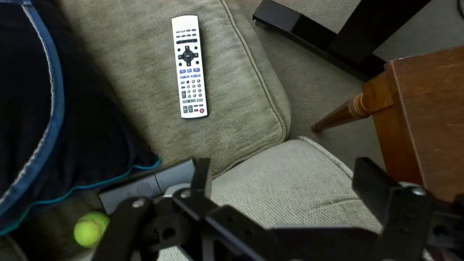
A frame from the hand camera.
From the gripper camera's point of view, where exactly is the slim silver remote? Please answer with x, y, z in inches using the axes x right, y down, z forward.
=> (-3.5, -7.6, 19.8)
